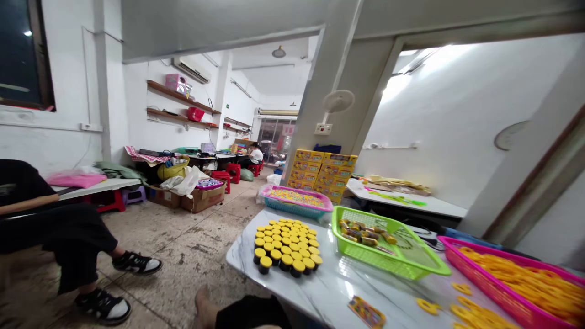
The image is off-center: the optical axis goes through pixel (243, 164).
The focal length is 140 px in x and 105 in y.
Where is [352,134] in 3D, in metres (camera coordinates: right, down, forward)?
(0.666, -0.246, 0.873)

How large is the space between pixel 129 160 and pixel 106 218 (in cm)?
90.7

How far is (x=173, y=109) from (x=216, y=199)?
1917mm

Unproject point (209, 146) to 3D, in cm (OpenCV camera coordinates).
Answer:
(-81.7, -54.9, 338.9)

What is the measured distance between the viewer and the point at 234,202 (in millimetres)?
2106

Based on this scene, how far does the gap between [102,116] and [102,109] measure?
10.3cm

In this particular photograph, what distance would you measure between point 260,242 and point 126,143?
216.1 cm

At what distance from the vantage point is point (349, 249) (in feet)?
1.57

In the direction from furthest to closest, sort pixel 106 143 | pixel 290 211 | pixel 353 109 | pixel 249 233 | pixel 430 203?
pixel 106 143
pixel 430 203
pixel 353 109
pixel 290 211
pixel 249 233

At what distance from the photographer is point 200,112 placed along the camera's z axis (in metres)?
2.53

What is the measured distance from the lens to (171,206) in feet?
6.21

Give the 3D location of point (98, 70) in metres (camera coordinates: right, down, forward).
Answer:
(-1.335, -1.147, 1.312)

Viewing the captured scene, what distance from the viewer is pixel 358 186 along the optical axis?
1525 millimetres

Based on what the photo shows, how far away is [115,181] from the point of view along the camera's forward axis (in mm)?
1394

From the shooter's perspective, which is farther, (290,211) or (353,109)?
(353,109)

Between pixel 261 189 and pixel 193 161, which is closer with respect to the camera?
pixel 261 189

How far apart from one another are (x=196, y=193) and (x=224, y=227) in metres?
0.57

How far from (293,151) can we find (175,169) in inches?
61.15

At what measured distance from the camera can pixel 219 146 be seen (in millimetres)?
3634

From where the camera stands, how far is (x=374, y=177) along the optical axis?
1.90 metres

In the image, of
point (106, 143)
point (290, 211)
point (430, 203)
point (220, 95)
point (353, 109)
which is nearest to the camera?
point (290, 211)

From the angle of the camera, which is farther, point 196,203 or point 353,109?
point 196,203

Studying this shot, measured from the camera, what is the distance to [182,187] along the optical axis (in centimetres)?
154.9
